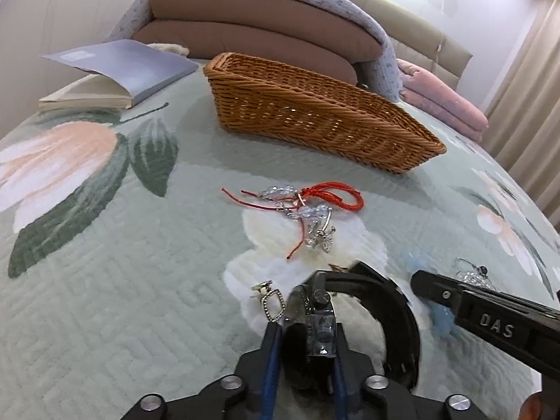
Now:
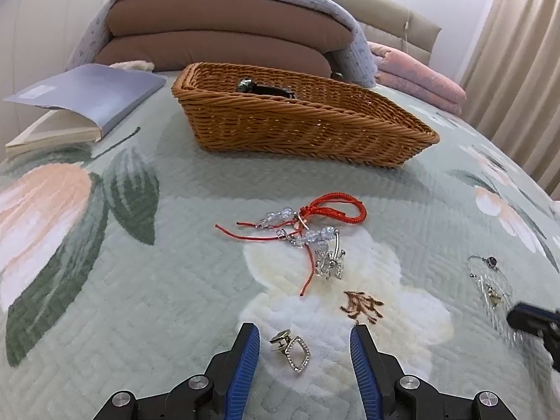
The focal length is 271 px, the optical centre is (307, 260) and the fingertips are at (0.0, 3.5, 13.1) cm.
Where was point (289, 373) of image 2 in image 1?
[263, 322]
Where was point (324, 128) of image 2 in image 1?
[337, 124]
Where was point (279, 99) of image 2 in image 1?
[297, 90]
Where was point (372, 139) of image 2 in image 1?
[381, 141]
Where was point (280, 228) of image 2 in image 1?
[280, 201]
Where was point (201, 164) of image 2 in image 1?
[218, 141]
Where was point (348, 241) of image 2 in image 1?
[342, 225]
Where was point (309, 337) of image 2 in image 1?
[287, 293]
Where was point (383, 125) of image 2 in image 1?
[391, 128]
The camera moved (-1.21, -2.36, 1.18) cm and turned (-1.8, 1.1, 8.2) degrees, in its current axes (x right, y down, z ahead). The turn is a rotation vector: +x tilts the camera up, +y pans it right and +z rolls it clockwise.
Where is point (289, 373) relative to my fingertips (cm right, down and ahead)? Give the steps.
Same point in image 1: (263, 322)
Lens distortion: too large to triangulate
Estimated depth ≈ 11.8 cm
Right of the camera ≈ -0.8 cm
Down from the camera ≈ 5.2 cm
Offset = (right, down, depth) − fingertips = (-0.8, 5.2, 11.8) − (0.0, 3.5, 13.1) = (-0.8, 1.7, -1.3) cm
Would closing now pinch that exact spot? maybe
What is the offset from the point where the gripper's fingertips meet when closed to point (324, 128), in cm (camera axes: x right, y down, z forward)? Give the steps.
Same point in image 1: (337, 124)
Lens distortion: too large to triangulate
Estimated depth ≈ 22.3 cm
Right of the camera ≈ 1.6 cm
Down from the camera ≈ -11.9 cm
Offset = (right, down, depth) − fingertips = (1.6, -11.9, 22.3) − (0.0, 3.5, 13.1) = (1.6, -15.4, 9.2) cm
Would closing now pinch that exact spot? no
